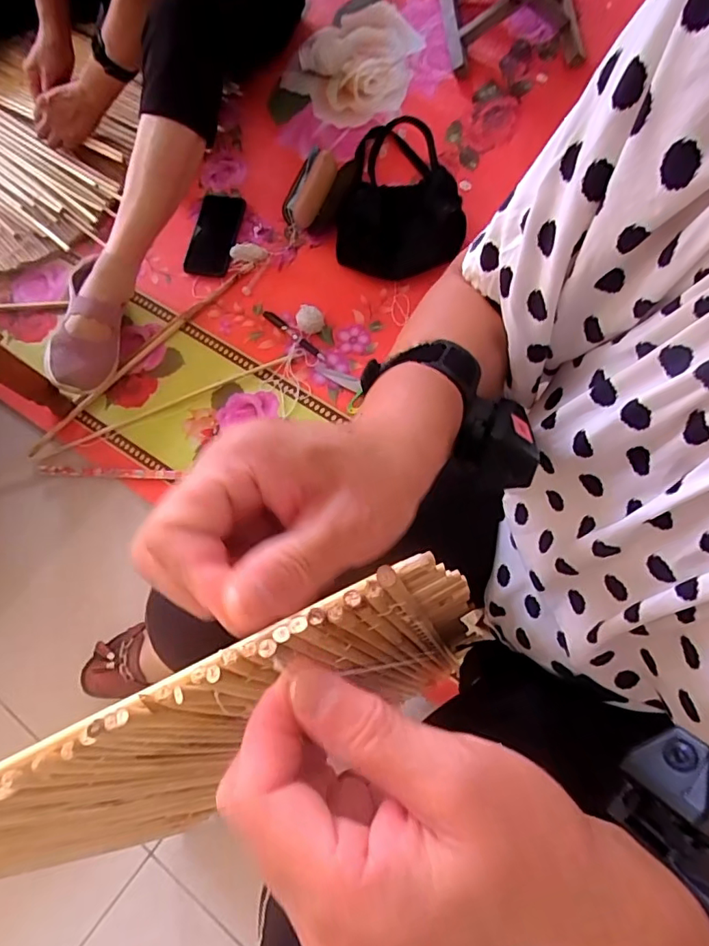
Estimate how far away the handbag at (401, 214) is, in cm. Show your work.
Edges: (400, 116), (400, 281)
True size ≈ 29.4 cm
Size in the image = 281 − 116 = 165 px
Focal length ≈ 530 px
Distance = focal length × true size / size in the image = 530 × 29.4 / 165 = 94.4 cm
